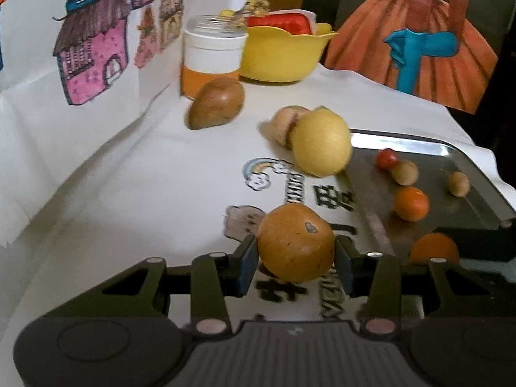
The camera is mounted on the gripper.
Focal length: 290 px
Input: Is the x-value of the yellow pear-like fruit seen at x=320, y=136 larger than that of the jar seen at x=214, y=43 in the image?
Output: Yes
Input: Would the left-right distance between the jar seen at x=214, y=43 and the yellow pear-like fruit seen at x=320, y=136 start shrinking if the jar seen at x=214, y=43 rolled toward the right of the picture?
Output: Yes
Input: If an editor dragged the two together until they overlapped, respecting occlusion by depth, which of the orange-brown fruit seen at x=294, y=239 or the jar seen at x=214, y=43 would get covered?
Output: The jar
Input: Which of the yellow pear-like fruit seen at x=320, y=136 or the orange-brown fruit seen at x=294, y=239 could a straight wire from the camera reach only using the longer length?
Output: The yellow pear-like fruit
